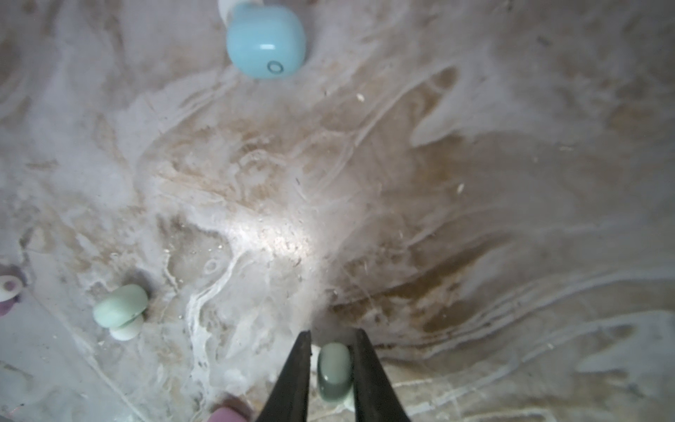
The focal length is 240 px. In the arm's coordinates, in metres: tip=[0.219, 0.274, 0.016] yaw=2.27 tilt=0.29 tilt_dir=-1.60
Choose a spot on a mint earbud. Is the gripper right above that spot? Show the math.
Mint earbud: pixel (334, 369)
Going straight down, the gripper lands at: (334, 344)
Error right in the picture ≈ 0.002 m
Error up in the picture ≈ -0.003 m
Picture right, in the arm's axes = (cos(yaw), sin(yaw)) = (cos(2.27), sin(2.27)) = (-0.644, 0.765)
Picture up, in the arm's axes = (-sin(yaw), cos(yaw)) = (-0.765, -0.644)
Move = error right × picture right + error up × picture up = 0.002 × (-0.644, 0.765) + (-0.003) × (-0.765, -0.644) = (0.001, 0.003) m
New position = tip + move = (0.219, 0.274) + (0.001, 0.003) = (0.220, 0.277) m
Length of the move = √(0.001² + 0.003²) = 0.003 m
Lined up (within 0.02 m)? 0.003 < 0.02, so yes
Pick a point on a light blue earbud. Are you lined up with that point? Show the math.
Light blue earbud: pixel (267, 38)
Going straight down, the gripper lands at: (334, 344)
Error right in the picture ≈ -0.016 m
Error up in the picture ≈ 0.097 m
Picture right, in the arm's axes = (cos(yaw), sin(yaw)) = (cos(2.27), sin(2.27)) = (-0.644, 0.765)
Picture up, in the arm's axes = (-sin(yaw), cos(yaw)) = (-0.765, -0.644)
Move = error right × picture right + error up × picture up = -0.016 × (-0.644, 0.765) + 0.097 × (-0.765, -0.644) = (-0.064, -0.075) m
New position = tip + move = (0.219, 0.274) + (-0.064, -0.075) = (0.155, 0.199) m
Length of the move = √((-0.064)² + (-0.075)²) = 0.099 m
Lined up (within 0.02 m)? 0.099 ≥ 0.02, so no
